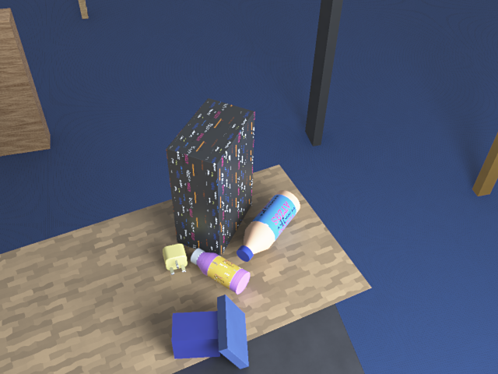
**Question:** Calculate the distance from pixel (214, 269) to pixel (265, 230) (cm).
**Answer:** 12.6 cm

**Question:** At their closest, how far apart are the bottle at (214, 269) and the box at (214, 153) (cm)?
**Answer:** 1.2 cm

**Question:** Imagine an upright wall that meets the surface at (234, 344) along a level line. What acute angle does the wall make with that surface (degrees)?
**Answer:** 28°

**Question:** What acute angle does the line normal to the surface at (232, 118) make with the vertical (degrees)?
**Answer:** 0°

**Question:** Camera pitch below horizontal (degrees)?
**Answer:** 45°

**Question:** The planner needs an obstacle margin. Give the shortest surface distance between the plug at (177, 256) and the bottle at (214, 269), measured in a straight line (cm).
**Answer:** 0.8 cm

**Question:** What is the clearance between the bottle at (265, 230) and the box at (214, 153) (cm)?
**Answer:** 2.6 cm

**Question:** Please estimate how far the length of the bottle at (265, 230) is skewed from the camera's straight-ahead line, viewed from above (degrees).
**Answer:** 32°

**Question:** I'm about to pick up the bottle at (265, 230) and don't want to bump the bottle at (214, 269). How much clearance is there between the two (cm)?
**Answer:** 2.4 cm

